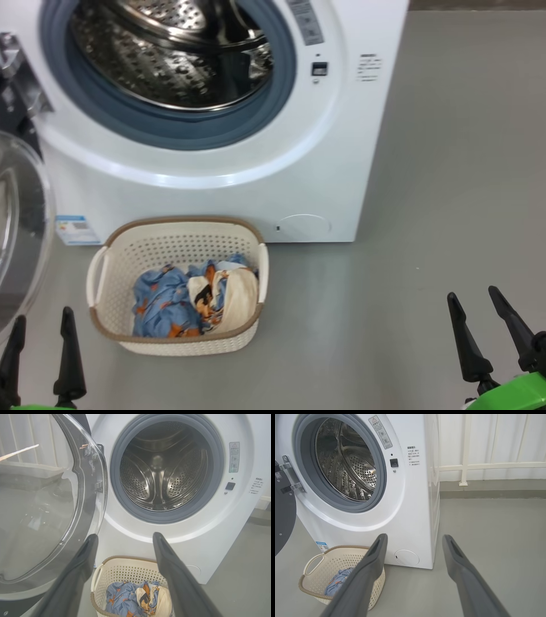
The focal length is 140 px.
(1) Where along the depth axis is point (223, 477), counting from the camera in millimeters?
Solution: 405 mm
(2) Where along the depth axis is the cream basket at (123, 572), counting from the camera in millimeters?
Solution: 577 mm
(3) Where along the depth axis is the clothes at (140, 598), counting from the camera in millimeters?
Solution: 485 mm
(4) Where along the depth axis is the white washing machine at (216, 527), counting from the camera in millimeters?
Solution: 469 mm
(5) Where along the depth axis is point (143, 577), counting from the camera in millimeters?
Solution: 582 mm
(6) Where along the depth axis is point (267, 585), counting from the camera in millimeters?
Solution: 685 mm
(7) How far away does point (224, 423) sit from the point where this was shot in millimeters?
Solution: 336 mm
